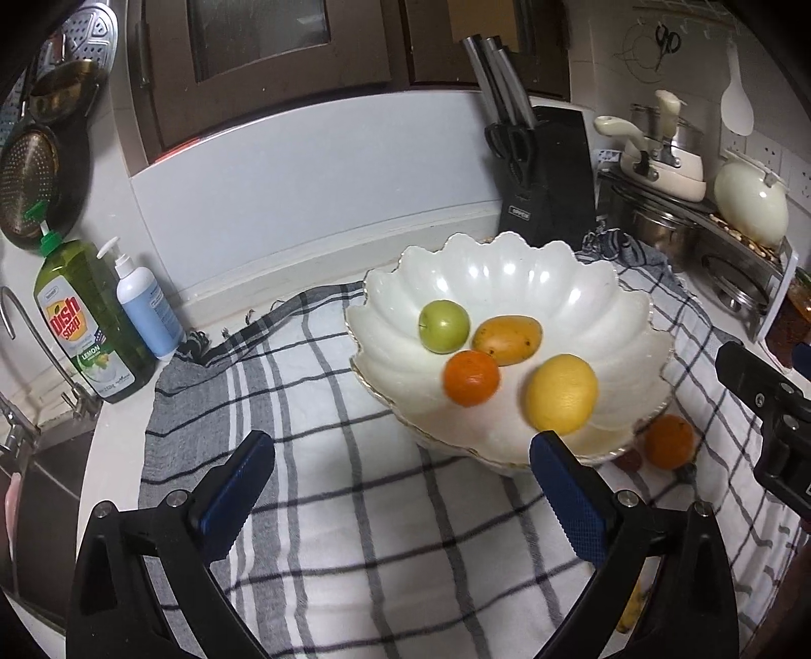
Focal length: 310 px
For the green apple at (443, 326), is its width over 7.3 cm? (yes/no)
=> no
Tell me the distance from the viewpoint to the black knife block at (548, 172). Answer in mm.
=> 323 mm
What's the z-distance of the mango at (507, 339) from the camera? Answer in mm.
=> 254 mm
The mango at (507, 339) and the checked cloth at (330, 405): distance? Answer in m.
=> 0.167 m
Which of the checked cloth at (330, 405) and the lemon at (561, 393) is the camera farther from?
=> the checked cloth
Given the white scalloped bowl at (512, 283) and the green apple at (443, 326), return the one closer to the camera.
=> the green apple
